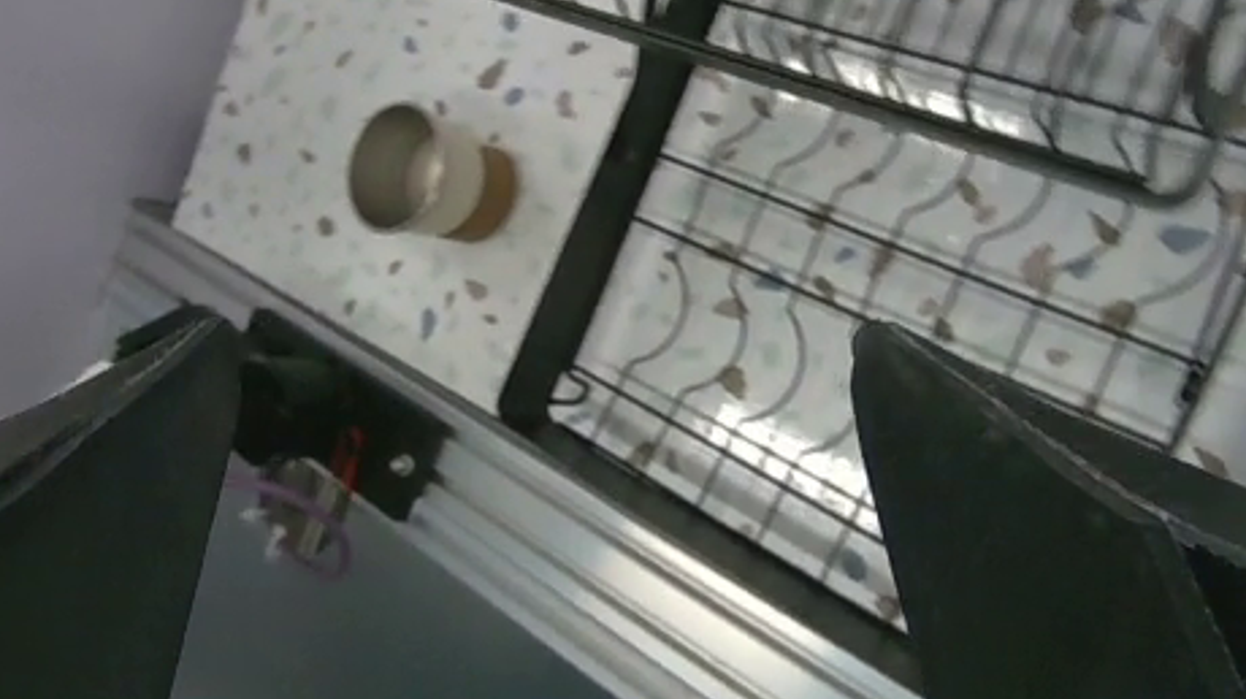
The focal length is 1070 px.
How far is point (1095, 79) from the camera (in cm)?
48.1
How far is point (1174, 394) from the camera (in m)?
0.441
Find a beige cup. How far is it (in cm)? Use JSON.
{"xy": [467, 177], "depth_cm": 62.0}
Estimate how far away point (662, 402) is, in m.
0.572
